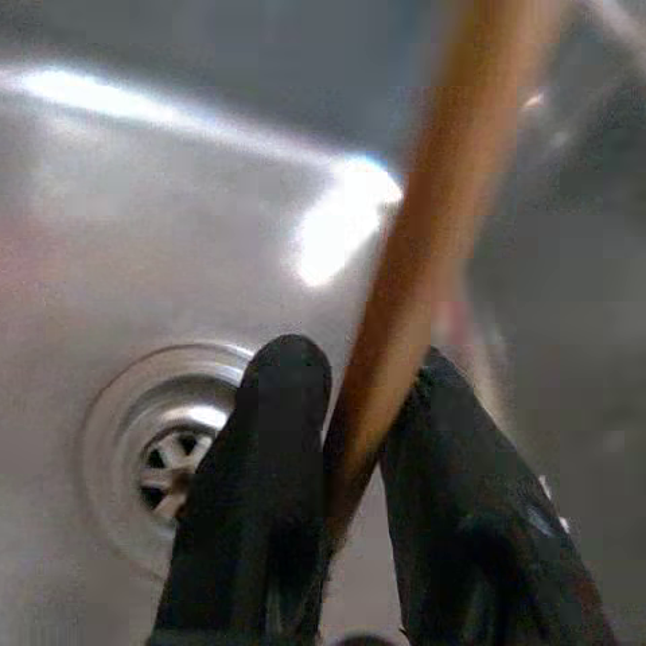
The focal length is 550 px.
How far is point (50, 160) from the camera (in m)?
0.243
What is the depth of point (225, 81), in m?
0.258
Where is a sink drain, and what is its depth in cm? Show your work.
Location: (154, 423)
Edge pixels: (109, 539), (186, 346)
Size in pixels = sqrt((186 - 109)^2 + (539 - 346)^2) = 208 px
Physical size ≈ 8.6 cm
Distance from the camera = focal length * physical size / size in pixels = 550 * 8.6 / 208 = 22.7 cm
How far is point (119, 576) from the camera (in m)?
0.200
